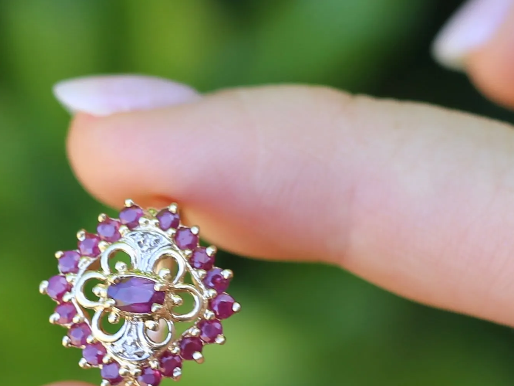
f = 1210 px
Along the viewing direction, how far away is the ring? Measure in cm. Answer in JSON.
Answer:
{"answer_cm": 10.4}
Along the viewing direction, how far away is the ruby gemstone @ (135, 295)? Measure in cm. Answer in JSON.
Answer:
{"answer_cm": 10.4}
Along the viewing direction, how far away is the surface at (487, 257)? Measure in cm. Answer in JSON.
Answer:
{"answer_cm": 11.0}
Along the viewing direction, how far away is the surface at (494, 47)? Measure in cm. Answer in JSON.
Answer:
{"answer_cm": 13.0}
Along the viewing direction, how far away is the surface at (361, 40)? Measure in cm. Answer in JSON.
Answer:
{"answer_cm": 14.5}
